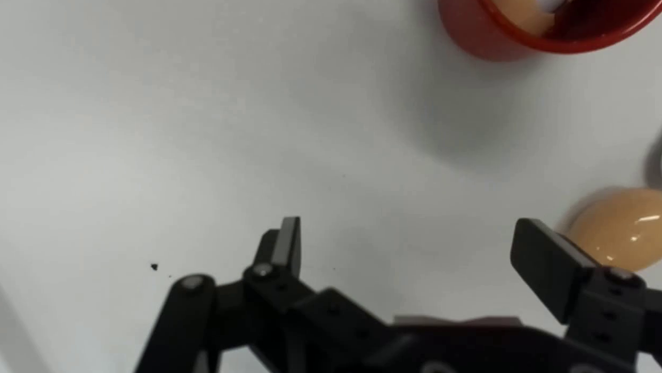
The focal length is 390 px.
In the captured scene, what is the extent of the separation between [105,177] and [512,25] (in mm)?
271

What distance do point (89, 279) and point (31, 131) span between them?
116mm

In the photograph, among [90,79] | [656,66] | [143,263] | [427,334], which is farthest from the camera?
[143,263]

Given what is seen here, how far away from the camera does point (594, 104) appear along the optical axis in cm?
24.5

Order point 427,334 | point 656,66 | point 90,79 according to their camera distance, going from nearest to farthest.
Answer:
point 427,334
point 656,66
point 90,79

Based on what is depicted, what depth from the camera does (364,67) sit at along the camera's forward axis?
25.0 cm

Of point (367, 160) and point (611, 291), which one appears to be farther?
point (367, 160)

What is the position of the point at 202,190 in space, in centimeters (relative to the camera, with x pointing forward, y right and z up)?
(27.5, -9.0, -0.3)

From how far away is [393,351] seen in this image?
7.8cm

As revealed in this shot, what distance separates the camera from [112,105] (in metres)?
0.268

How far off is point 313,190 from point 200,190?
0.080 metres

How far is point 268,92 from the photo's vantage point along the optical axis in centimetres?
25.7

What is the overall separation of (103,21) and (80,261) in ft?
0.574

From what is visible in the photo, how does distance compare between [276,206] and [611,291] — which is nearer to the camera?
[611,291]

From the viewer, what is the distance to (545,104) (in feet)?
0.811

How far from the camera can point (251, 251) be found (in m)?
0.282

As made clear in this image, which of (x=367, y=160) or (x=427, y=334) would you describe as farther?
(x=367, y=160)

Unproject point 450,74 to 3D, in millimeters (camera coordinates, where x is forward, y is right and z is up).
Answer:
(247, 75, 70)

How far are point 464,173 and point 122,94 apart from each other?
0.236 m

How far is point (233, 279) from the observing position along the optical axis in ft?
0.947

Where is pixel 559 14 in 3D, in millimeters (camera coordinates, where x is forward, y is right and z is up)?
(226, 132, 99)

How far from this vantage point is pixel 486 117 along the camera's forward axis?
0.822 ft

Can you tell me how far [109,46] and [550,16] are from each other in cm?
27.7
